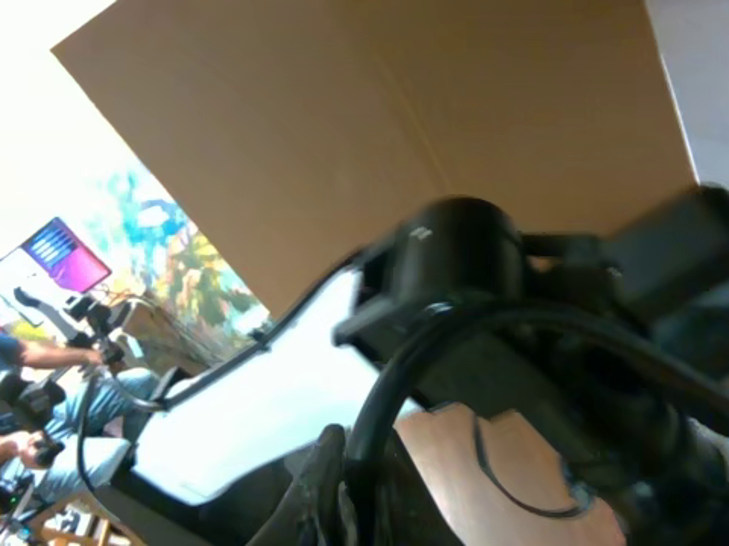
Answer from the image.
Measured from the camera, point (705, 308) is 17 cm away.
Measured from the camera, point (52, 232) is 228 cm away.
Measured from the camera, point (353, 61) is 76 cm away.
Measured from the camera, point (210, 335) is 261 cm away.
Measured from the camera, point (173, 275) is 246 cm away.
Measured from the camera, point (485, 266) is 18 cm away.
